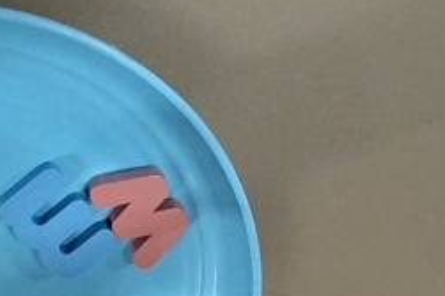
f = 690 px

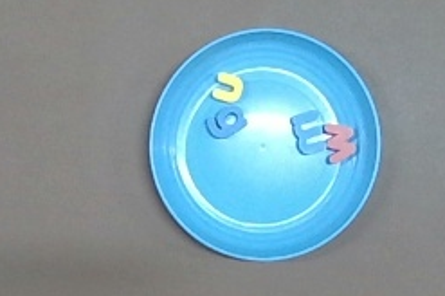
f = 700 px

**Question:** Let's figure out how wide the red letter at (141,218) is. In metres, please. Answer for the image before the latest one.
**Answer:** 0.023 meters

